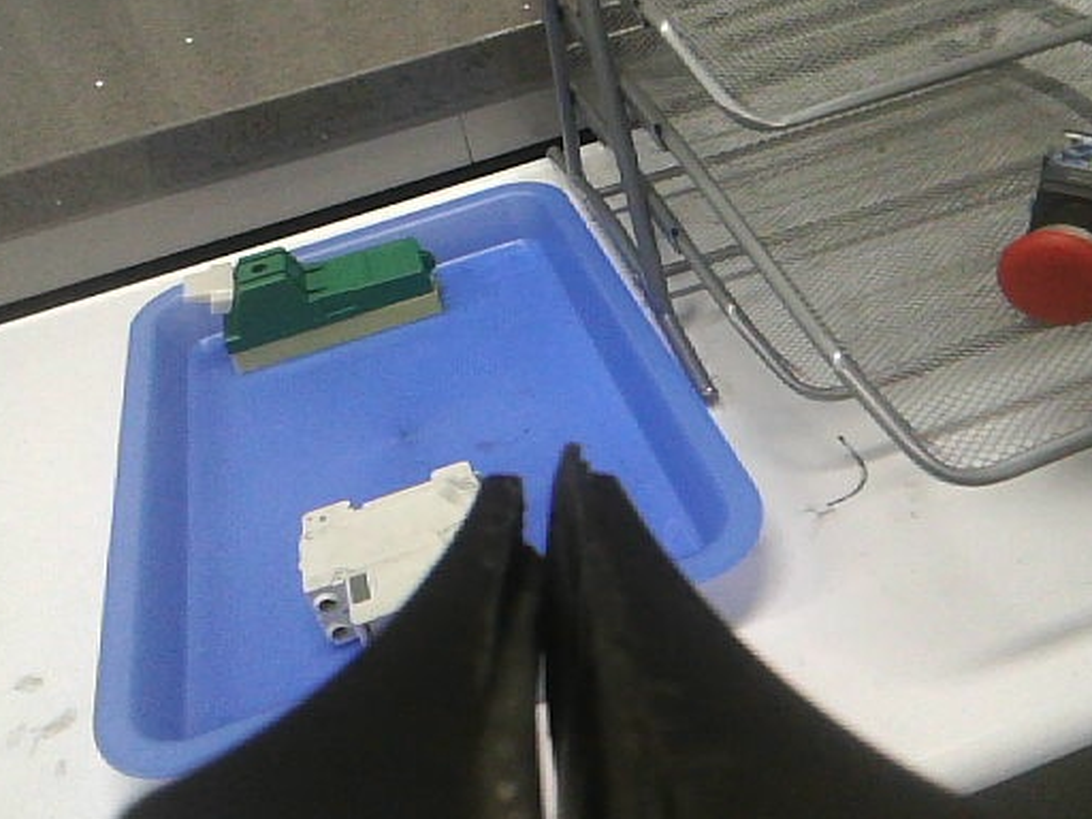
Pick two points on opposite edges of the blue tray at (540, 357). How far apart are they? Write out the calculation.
Real size ≈ 25.6 cm
Edge pixels: (109, 557), (664, 350)
Apparent size = √((664 − 109)² + (557 − 350)²) = 592 px
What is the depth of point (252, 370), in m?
0.577
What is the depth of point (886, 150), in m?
0.629
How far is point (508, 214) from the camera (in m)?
0.627
